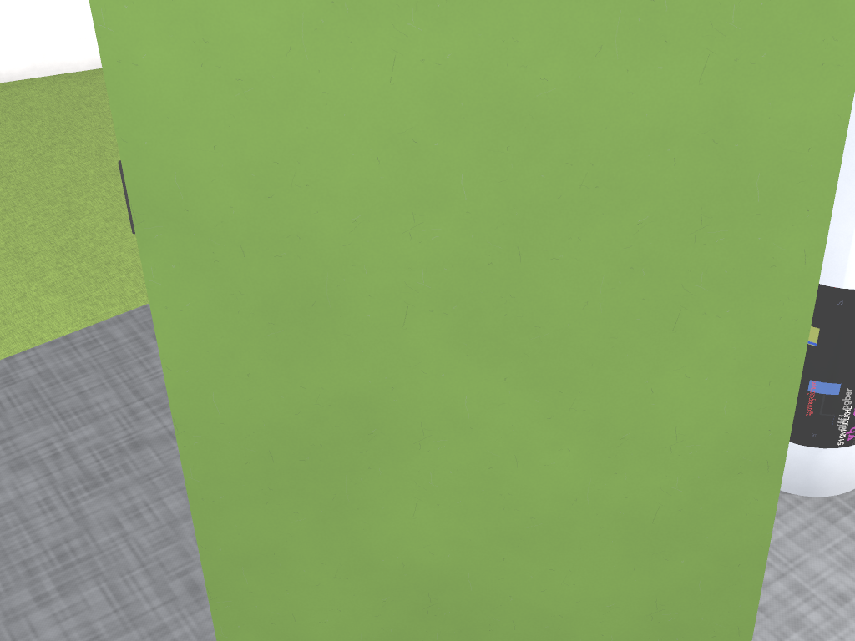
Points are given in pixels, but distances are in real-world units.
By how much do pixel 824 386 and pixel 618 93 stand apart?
417mm

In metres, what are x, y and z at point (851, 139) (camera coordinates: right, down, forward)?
(0.214, -0.091, 0.633)

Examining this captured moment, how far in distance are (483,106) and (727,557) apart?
0.203m

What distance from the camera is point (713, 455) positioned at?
43.0cm

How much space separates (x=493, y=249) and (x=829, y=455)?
0.436 m

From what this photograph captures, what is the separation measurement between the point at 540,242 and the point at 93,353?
1.951 feet

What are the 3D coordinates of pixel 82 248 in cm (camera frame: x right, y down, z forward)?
(-70.3, -14.7, 255.3)

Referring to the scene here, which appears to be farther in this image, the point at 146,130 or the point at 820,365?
the point at 820,365

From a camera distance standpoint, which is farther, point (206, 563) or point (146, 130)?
point (206, 563)

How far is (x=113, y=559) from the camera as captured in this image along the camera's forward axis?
0.744 metres

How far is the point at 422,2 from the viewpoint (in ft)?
1.115

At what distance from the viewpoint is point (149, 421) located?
84.4 centimetres

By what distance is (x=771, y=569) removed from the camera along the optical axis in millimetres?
722

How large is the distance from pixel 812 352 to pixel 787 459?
0.083m

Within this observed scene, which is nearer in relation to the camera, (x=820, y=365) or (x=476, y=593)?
(x=476, y=593)

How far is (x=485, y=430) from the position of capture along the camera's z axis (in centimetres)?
43.0

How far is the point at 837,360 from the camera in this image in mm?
706

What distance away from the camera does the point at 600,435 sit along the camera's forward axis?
42.8cm

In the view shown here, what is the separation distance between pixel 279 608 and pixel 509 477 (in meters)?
0.115

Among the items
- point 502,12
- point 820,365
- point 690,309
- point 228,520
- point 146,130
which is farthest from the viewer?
point 820,365

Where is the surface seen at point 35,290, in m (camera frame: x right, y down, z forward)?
(-0.761, -0.058, 2.435)

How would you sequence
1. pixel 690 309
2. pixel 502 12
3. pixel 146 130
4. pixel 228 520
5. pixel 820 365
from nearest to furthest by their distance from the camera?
pixel 502 12, pixel 146 130, pixel 690 309, pixel 228 520, pixel 820 365

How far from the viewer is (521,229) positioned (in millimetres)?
381
